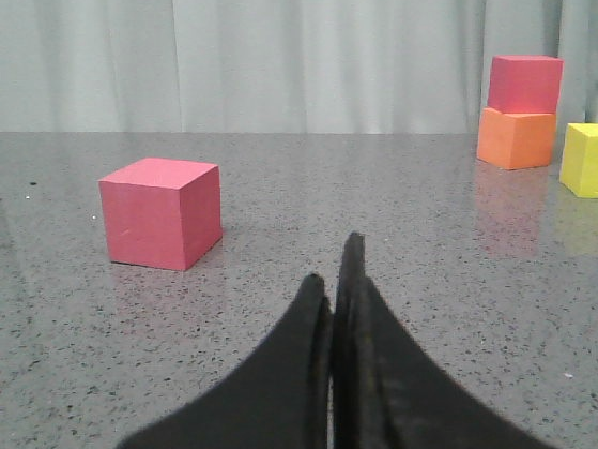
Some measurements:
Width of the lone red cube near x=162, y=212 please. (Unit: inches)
Looks like 3.1 inches.
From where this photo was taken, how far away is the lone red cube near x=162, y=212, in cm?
Approximately 35.3 centimeters.
